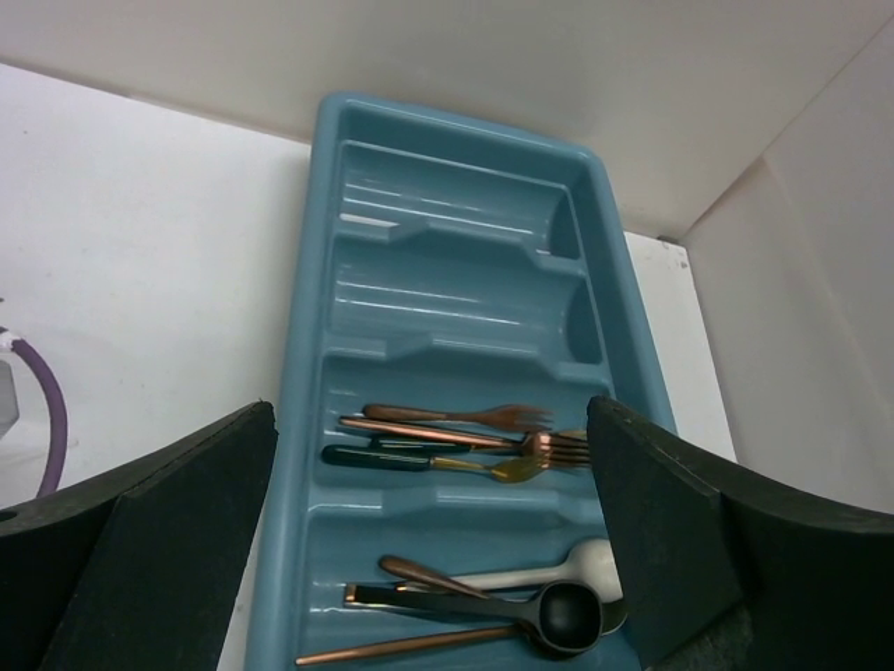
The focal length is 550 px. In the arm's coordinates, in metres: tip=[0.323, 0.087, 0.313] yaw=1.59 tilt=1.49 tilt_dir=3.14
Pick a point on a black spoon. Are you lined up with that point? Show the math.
Black spoon: at (563, 614)
Going straight down, the gripper lands at: (329, 597)
Error right in the image ≈ 0.155 m
Error up in the image ≈ -0.009 m
Image right, in the arm's axes = (cos(yaw), sin(yaw)) = (cos(1.59), sin(1.59)) = (-0.019, 1.000)
Image up, in the arm's axes = (-sin(yaw), cos(yaw)) = (-1.000, -0.019)
Move = error right × image right + error up × image up = 0.155 × (-0.019, 1.000) + (-0.009) × (-1.000, -0.019) = (0.006, 0.155) m
New position = tip + move = (0.323, 0.087) + (0.006, 0.155) = (0.329, 0.242) m
Distance to move = √(0.006² + 0.155²) = 0.155 m
Lined up (within 0.02 m)? 0.155 ≥ 0.02, so no
